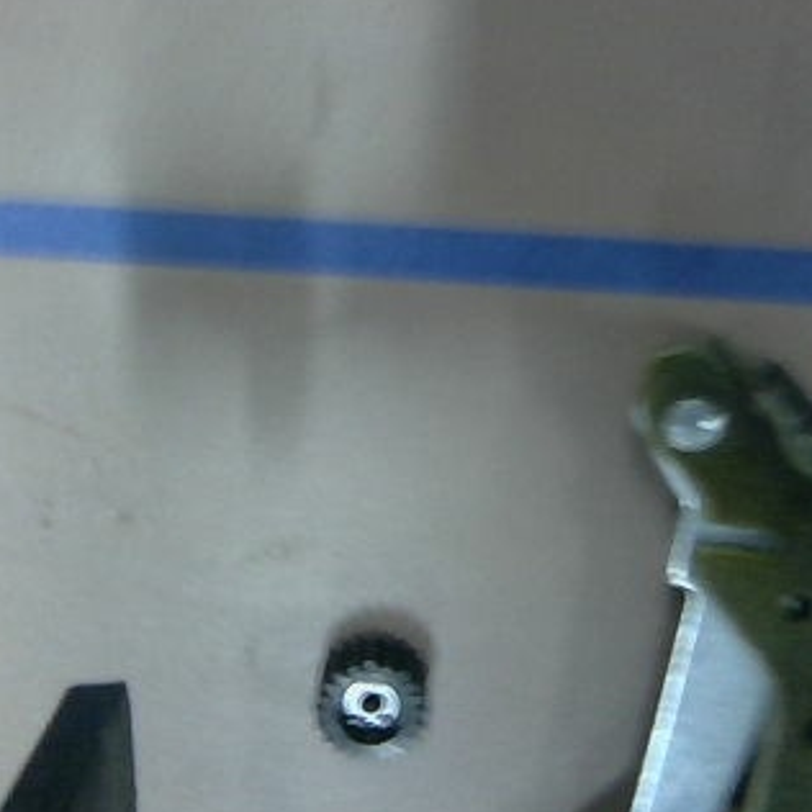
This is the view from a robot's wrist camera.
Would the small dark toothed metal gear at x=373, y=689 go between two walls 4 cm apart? Yes.
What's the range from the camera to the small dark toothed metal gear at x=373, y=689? ~0.253 m.
